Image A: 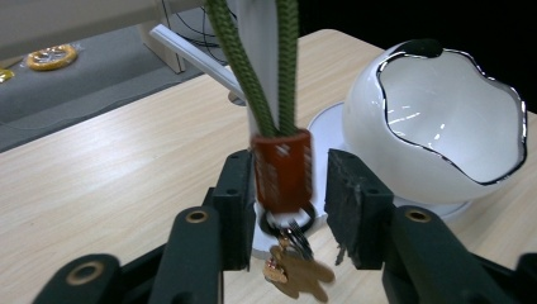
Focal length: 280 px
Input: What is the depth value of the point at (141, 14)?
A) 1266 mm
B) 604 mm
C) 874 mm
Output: A)
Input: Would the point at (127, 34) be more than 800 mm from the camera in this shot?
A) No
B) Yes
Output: B)
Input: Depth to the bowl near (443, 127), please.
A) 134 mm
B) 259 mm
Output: B)
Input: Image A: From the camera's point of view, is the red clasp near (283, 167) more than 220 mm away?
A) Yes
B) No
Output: B)
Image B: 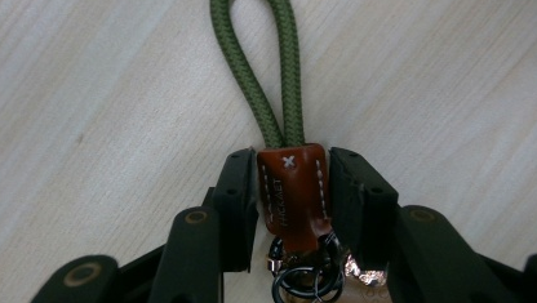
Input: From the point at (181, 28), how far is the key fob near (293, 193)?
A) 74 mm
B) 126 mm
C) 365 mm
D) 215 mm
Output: A)
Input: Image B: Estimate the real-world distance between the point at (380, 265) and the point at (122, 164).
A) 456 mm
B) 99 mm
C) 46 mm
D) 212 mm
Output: B)
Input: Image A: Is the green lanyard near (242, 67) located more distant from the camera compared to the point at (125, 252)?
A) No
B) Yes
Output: A)
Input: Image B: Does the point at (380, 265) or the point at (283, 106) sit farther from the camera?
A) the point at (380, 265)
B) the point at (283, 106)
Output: B)
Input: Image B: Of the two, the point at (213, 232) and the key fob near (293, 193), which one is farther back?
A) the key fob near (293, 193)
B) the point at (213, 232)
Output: A)
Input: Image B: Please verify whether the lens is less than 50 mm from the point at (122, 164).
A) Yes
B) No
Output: B)
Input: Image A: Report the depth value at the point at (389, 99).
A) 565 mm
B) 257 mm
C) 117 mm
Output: B)
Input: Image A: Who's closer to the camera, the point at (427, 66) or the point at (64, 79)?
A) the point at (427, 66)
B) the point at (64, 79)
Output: A)
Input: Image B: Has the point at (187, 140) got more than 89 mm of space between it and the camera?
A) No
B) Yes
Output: B)
